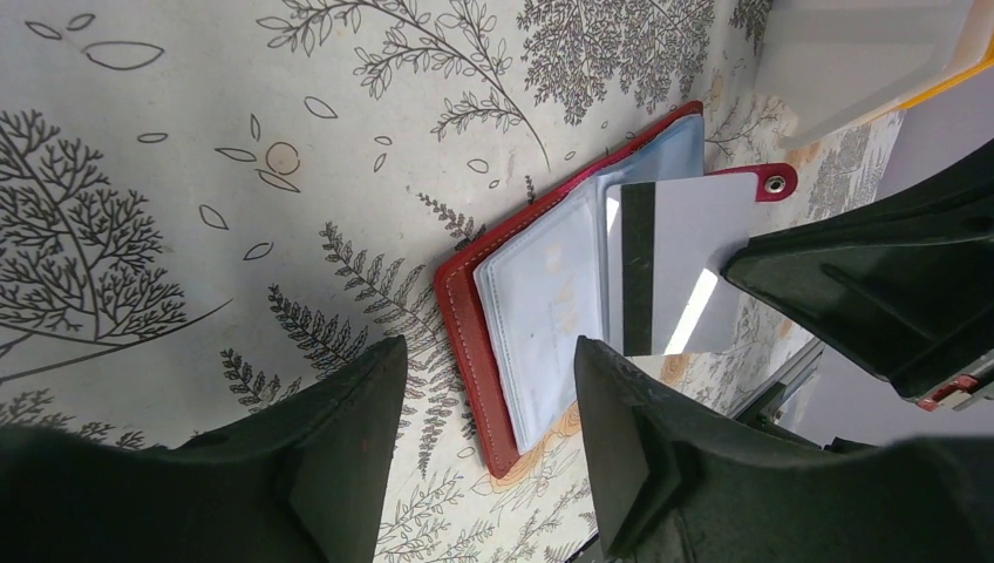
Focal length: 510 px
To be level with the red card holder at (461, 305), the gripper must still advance 15 millimetres.
